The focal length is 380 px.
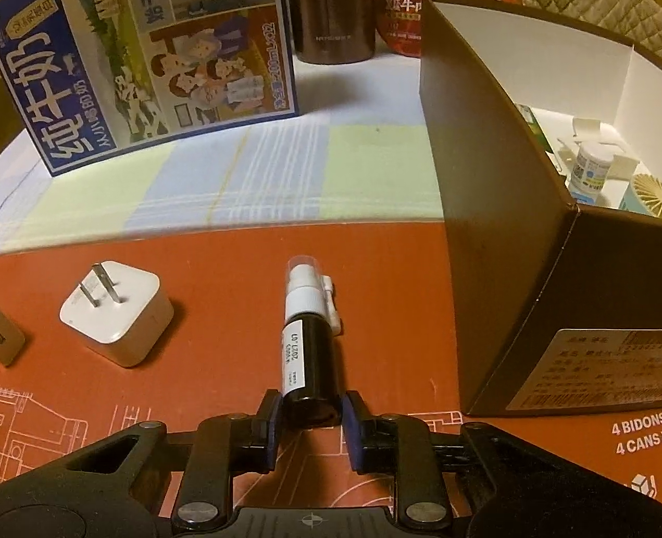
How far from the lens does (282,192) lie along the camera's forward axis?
0.904 ft

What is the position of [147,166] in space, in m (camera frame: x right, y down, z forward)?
(-0.167, -0.098, 0.322)

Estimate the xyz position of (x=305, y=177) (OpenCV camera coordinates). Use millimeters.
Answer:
(-19, -69, 286)

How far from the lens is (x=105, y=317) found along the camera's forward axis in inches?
6.96

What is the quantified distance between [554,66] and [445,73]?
21.7 cm

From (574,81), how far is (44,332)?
0.529 meters

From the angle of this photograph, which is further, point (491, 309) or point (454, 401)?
point (454, 401)

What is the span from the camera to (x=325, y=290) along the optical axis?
0.202 m

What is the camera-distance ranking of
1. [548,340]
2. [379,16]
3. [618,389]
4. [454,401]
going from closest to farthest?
[548,340] → [618,389] → [454,401] → [379,16]

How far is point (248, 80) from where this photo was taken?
1.049ft

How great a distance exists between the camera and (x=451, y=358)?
0.181 meters

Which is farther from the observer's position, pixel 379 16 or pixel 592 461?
pixel 379 16

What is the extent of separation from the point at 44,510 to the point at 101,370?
0.536 ft

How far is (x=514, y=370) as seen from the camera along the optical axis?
0.123 meters

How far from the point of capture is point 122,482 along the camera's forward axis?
0.057 metres

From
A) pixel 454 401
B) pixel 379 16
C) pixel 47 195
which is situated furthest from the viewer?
pixel 379 16

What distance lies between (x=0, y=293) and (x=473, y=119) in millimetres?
348

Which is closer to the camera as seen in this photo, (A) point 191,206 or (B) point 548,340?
(B) point 548,340

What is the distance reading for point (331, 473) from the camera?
146 mm

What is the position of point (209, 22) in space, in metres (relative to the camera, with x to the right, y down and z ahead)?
(-0.098, -0.211, 0.269)

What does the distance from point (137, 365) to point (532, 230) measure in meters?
0.193

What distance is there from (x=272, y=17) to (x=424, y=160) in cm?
17.6

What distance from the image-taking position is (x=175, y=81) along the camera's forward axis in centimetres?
30.3
